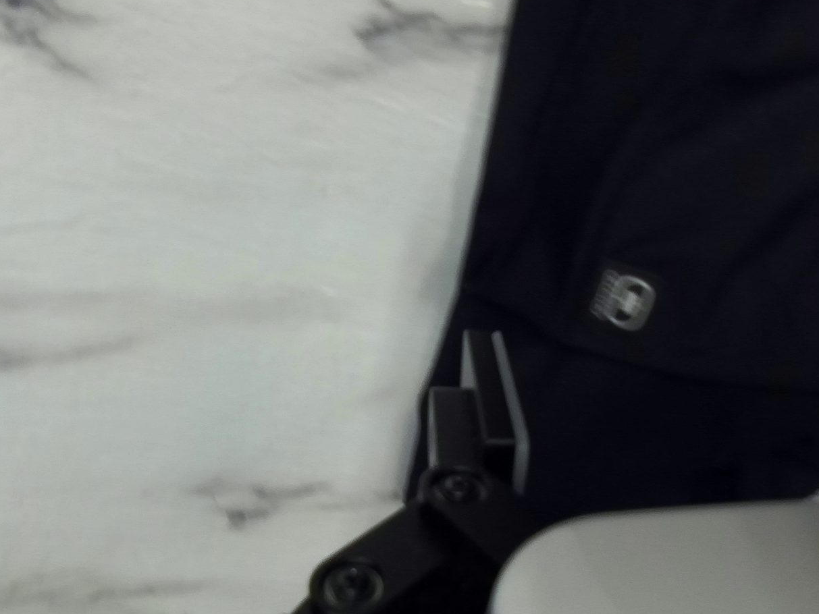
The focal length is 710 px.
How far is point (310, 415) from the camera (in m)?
0.25
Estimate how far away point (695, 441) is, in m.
0.27
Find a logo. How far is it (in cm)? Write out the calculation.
Pixel: (626, 294)
Endpoints: (615, 324), (633, 276)
Apparent span = √((633 − 615)² + (324 − 276)²) = 51 px
True span ≈ 1.7 cm
Depth = focal length × true span ÷ apparent span = 710 × 1.7 ÷ 51 = 23.7 cm
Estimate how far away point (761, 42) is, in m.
0.20
